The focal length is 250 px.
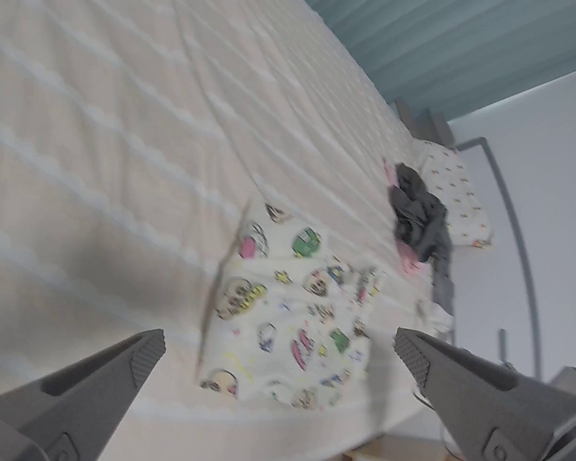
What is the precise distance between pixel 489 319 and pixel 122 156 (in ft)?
4.929

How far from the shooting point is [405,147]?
1.155 metres

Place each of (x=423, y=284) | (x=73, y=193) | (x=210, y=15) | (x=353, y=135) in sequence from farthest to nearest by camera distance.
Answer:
(x=423, y=284) → (x=353, y=135) → (x=210, y=15) → (x=73, y=193)

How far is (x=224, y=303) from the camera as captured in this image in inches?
9.29

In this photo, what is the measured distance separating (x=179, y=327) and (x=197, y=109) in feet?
0.861

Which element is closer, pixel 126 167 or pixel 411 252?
pixel 126 167

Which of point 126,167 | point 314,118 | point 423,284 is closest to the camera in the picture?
point 126,167

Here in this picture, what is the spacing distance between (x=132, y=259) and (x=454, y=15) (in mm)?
1767

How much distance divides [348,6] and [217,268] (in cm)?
150.5

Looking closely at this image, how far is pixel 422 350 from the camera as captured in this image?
0.079m

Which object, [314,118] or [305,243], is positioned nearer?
[305,243]

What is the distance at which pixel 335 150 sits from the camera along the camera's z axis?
1.842ft

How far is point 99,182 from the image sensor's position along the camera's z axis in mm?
191

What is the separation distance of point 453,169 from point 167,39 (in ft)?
5.104

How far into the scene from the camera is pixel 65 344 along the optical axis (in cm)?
14.4

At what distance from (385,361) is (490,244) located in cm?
107.4

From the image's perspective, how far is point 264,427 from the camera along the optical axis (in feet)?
0.856

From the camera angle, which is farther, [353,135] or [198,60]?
[353,135]

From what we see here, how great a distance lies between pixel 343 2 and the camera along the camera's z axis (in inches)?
38.93

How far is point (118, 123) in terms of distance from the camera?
0.694 ft

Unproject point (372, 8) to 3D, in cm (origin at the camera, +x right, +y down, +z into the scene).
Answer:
(47.7, -119.1, 99.6)

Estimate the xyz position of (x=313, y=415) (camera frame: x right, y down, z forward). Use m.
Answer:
(0.040, 0.279, 0.325)

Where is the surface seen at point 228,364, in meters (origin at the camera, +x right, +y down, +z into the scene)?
(-0.055, 0.127, 0.215)
